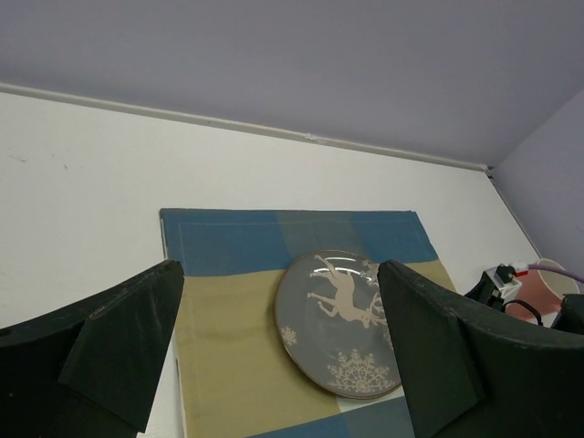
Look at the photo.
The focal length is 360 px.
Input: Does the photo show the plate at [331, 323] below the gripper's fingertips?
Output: yes
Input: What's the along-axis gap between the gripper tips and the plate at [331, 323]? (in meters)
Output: 0.120 meters
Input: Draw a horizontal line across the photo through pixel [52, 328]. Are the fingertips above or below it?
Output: above
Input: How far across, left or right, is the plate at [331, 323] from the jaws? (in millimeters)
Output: 57 millimeters to the right
